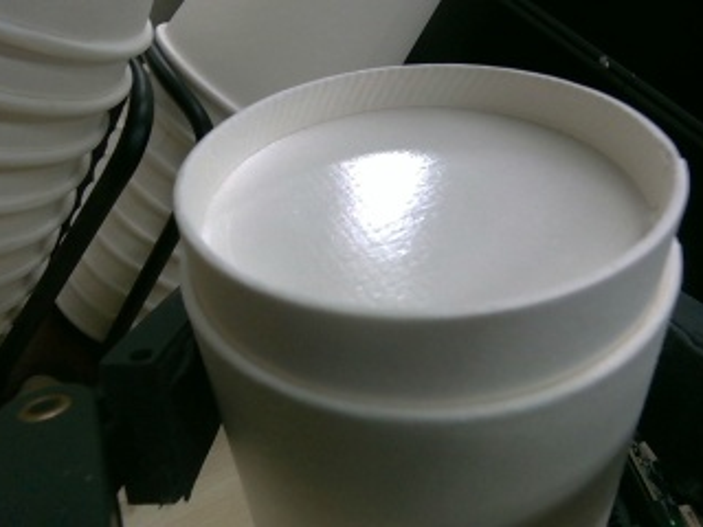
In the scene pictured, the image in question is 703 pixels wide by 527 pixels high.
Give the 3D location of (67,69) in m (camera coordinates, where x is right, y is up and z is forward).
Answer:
(-0.061, 0.042, 0.104)

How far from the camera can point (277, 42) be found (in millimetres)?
156

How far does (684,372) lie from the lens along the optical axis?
0.07 metres

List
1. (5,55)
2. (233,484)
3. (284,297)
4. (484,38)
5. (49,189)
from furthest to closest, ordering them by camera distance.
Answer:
(484,38) → (233,484) → (49,189) → (5,55) → (284,297)

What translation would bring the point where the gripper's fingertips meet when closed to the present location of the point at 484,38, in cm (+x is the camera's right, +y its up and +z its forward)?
(32.9, 58.9, 110.0)

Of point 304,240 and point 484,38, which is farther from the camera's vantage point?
point 484,38

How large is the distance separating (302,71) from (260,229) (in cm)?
10.4

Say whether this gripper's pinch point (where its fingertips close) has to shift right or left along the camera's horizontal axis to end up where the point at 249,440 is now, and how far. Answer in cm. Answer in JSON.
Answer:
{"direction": "left", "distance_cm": 2.8}

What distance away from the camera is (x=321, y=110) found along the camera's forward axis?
0.10 meters

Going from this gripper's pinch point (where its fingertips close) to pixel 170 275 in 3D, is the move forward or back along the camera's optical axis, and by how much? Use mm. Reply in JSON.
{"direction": "forward", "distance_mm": 74}

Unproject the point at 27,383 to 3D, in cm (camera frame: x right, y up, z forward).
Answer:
(-12.7, -4.7, 19.1)

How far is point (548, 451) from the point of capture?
5.5cm

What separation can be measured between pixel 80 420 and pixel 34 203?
0.09 metres

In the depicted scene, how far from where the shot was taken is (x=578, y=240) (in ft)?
0.21

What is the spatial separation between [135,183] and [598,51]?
1.18 metres

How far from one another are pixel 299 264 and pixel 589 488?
0.05m

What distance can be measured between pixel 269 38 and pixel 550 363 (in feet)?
0.47

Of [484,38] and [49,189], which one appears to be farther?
[484,38]

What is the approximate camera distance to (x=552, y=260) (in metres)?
0.06

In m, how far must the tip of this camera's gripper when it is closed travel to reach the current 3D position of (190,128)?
0.10

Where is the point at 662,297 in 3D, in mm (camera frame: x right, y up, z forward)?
(39, -4, 59)

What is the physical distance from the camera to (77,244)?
0.473 ft

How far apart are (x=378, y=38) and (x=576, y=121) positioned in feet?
0.34

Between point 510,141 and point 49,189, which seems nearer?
point 510,141

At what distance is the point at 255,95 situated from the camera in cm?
16.0

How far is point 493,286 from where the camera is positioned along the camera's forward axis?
60 mm

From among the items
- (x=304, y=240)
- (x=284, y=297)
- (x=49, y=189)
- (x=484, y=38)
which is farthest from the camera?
(x=484, y=38)
